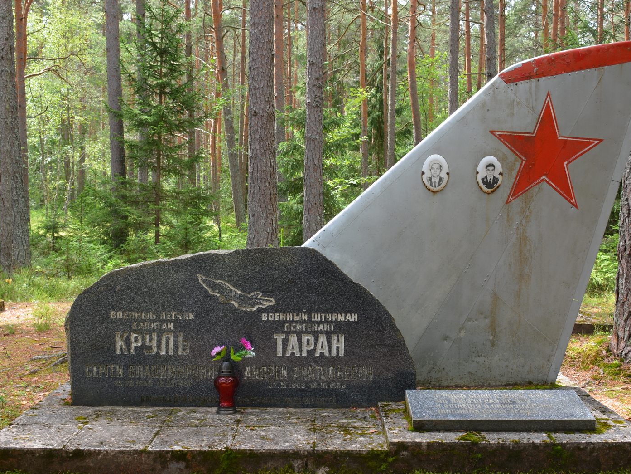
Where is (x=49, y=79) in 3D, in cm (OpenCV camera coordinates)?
(-1244, -738, 2621)

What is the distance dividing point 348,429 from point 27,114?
28.0m

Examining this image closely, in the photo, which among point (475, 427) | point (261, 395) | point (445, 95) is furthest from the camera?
point (445, 95)

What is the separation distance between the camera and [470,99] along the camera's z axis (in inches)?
148

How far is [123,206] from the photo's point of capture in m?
11.3

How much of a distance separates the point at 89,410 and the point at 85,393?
0.46 feet

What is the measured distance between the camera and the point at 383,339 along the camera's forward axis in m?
3.78

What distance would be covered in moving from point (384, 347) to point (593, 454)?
1.42 metres

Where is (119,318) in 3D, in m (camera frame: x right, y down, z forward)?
(-1.37, 0.57, 3.92)

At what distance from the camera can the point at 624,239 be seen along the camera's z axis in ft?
17.4

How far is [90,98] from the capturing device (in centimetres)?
2944

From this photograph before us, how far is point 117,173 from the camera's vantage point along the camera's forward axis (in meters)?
12.9

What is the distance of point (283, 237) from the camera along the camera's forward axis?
1169 centimetres

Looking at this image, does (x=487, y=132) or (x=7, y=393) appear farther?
(x=7, y=393)

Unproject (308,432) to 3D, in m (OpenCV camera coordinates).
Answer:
(-0.04, 1.22, 3.40)

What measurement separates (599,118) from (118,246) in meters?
10.5

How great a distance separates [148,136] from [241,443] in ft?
29.9

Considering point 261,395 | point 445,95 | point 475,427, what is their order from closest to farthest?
point 475,427
point 261,395
point 445,95

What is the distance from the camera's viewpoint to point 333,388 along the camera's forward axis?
3.82 meters

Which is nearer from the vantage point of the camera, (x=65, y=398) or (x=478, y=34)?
(x=65, y=398)

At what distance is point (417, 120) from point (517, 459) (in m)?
15.0

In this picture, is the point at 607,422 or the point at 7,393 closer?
the point at 607,422

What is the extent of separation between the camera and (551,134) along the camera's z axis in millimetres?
3790
